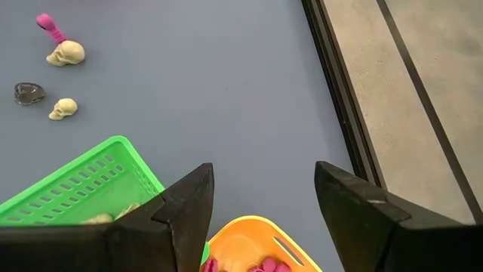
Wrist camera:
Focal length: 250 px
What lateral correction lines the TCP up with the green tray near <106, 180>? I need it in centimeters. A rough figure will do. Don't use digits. Left thirteen centimetres.
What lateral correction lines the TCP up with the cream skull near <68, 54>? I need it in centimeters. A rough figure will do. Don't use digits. Left eighteen centimetres.
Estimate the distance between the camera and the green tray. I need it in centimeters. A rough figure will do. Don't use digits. Twenty-one centimetres.
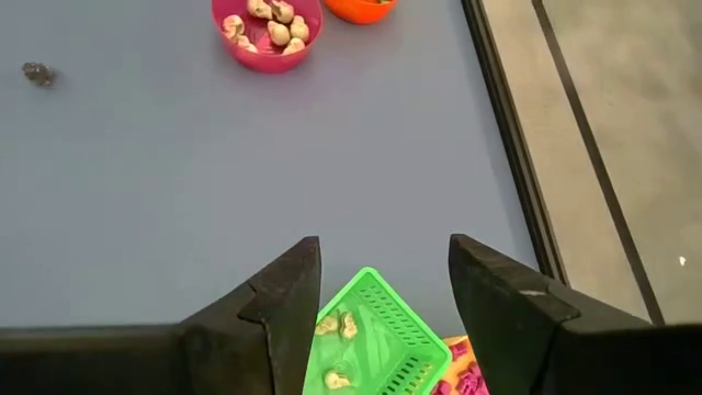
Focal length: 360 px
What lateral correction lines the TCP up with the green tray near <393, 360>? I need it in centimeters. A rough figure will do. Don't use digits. Right three centimetres.
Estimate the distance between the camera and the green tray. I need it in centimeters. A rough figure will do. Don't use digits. Thirty-five centimetres.
